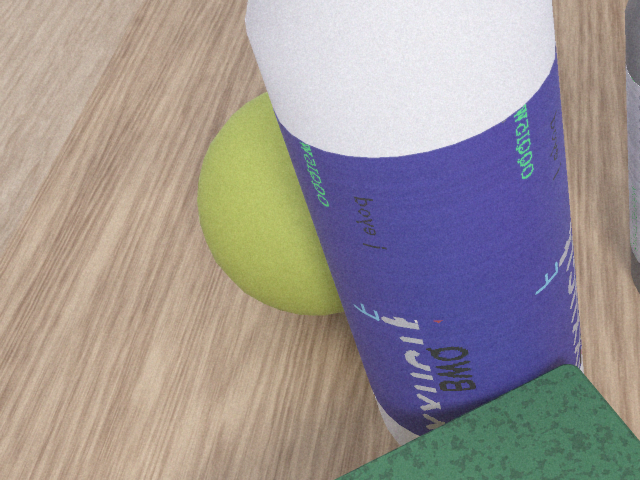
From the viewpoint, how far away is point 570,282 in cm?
23.8

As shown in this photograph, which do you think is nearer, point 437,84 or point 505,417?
point 437,84

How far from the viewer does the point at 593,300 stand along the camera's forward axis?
0.300 meters

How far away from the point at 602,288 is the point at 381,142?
148 millimetres

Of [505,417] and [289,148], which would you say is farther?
[505,417]

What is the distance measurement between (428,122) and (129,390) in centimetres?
18.4

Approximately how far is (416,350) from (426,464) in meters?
0.028

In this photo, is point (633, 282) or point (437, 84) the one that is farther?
point (633, 282)

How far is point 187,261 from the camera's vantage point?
0.362m

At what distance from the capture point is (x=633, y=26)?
232 millimetres

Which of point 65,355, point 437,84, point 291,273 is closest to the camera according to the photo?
point 437,84

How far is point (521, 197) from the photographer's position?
0.200 meters

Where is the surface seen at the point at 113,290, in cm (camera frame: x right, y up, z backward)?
(-8.0, -2.0, -36.1)

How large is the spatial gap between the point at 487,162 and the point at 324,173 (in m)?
0.034

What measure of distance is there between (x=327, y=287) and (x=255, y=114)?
0.195 ft

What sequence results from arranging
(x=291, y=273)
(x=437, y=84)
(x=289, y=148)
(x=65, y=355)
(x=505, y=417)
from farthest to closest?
(x=65, y=355), (x=291, y=273), (x=505, y=417), (x=289, y=148), (x=437, y=84)

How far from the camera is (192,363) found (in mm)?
324

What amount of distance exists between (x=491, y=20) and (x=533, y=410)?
0.343 feet

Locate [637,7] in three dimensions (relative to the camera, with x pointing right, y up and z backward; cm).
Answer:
(7.9, 5.8, -23.0)

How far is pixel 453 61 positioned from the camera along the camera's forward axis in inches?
6.73

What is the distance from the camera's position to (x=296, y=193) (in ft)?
0.899

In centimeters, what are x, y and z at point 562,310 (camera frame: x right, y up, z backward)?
(6.2, -1.8, -23.6)

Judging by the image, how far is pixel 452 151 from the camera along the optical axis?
0.605ft
